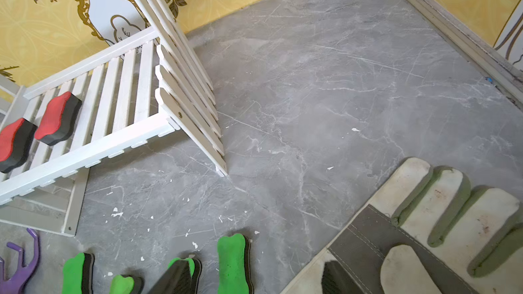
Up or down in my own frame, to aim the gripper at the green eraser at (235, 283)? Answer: Down
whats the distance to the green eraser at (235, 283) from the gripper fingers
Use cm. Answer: Around 19.2 cm
